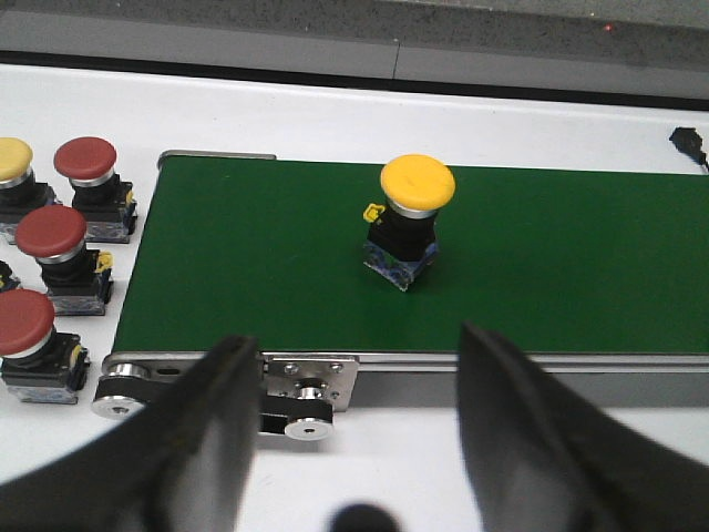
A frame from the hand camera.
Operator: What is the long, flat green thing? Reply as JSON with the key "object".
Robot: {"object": "conveyor belt"}
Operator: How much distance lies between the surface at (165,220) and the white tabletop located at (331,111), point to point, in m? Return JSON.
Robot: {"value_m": 0.242}
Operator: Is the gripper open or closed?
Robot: Open
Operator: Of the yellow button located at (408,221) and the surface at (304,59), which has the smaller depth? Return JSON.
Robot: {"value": "yellow button located at (408,221)"}
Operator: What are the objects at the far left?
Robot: Push buttons with round caps
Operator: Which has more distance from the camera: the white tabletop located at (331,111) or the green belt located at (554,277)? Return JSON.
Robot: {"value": "white tabletop"}
